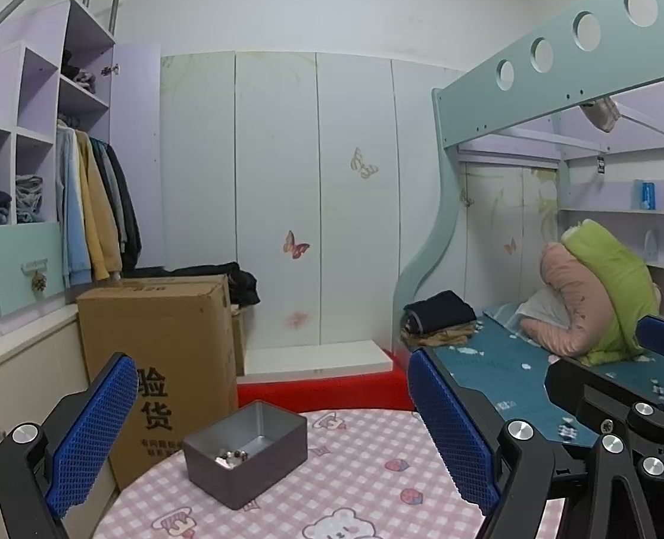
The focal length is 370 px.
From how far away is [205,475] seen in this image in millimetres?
371

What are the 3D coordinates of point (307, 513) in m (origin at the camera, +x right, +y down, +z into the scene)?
(-0.016, 0.282, 0.359)

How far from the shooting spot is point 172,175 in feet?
5.136

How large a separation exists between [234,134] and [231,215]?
0.387m

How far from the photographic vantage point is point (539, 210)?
196.6cm

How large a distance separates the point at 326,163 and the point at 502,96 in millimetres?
876

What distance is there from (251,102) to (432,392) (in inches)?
69.07

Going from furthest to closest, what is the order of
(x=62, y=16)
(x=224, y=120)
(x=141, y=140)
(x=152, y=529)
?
(x=224, y=120) → (x=141, y=140) → (x=62, y=16) → (x=152, y=529)

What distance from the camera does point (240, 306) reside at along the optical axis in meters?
1.523

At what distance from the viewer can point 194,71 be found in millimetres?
1517

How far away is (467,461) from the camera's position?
80 millimetres

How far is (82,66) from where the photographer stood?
1.280 meters

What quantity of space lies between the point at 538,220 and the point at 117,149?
2315 millimetres

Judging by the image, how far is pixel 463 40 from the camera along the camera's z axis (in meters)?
1.786

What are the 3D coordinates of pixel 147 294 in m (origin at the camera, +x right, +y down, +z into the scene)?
(-0.521, 0.075, 0.954)

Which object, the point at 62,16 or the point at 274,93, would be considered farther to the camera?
the point at 274,93

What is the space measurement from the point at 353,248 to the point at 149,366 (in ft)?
3.639

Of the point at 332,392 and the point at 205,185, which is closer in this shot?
the point at 332,392

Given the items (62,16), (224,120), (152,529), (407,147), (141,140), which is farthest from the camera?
(407,147)

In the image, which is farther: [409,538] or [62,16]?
[62,16]

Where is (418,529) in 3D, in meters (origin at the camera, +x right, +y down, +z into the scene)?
(0.108, 0.283, 0.325)

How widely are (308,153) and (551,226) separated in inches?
61.24

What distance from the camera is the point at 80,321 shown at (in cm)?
90.9
